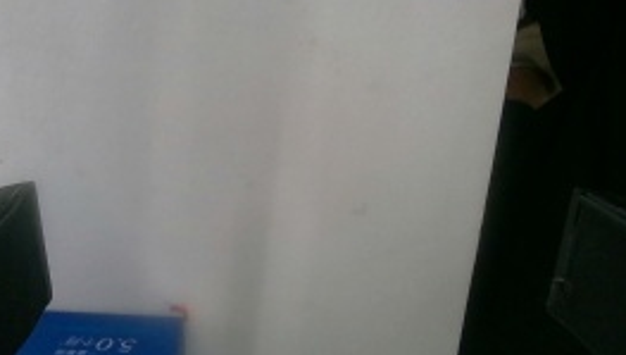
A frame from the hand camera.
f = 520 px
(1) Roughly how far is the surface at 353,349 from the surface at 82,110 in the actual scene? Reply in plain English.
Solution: The distance is about 17.9cm.
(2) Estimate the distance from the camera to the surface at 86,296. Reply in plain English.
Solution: Somewhere near 24.4cm.
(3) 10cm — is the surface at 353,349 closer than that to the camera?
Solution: no
